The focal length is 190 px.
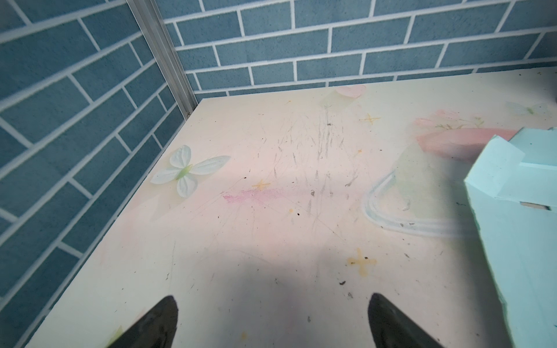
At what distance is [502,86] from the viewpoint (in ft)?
1.000

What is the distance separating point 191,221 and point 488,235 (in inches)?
11.06

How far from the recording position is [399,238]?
0.602ft

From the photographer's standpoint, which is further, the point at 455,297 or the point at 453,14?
the point at 453,14

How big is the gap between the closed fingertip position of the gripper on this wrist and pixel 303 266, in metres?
0.094

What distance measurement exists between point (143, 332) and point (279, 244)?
0.458 ft

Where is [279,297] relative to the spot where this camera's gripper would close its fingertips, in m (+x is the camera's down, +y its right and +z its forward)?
(0.035, 0.008, 0.075)

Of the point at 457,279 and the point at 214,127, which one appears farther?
the point at 214,127

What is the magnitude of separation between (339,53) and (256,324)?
1.385 feet

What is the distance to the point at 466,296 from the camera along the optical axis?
0.485 feet

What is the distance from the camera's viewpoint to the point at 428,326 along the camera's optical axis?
5.52 inches

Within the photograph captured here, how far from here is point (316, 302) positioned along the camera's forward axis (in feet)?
0.529

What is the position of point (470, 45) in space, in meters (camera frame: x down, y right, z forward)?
(-0.226, 0.331, 0.327)

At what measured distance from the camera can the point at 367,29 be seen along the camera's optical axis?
33.5 cm

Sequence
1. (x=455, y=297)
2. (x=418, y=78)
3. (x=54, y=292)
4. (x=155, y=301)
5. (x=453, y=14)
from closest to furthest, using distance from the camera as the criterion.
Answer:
(x=455, y=297) < (x=155, y=301) < (x=54, y=292) < (x=453, y=14) < (x=418, y=78)

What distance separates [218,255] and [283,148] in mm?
168

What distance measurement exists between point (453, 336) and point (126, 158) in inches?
17.60

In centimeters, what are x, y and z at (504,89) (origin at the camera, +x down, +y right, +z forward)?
(-14.4, 35.6, 30.0)

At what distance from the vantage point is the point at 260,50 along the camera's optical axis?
1.258 feet

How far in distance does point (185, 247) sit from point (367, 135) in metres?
0.277

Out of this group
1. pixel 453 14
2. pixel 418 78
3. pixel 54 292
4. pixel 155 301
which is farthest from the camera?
pixel 418 78

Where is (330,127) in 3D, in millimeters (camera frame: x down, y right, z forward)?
(-93, 95, 311)

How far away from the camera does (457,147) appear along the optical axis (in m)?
0.243

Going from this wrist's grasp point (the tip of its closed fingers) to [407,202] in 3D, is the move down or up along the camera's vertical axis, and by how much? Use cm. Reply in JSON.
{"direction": "up", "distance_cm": 3.9}

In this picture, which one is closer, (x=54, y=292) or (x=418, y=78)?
(x=54, y=292)

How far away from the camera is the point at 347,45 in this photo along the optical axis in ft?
1.166

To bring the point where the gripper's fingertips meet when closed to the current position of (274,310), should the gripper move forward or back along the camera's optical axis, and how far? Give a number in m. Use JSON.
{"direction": "forward", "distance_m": 0.068}
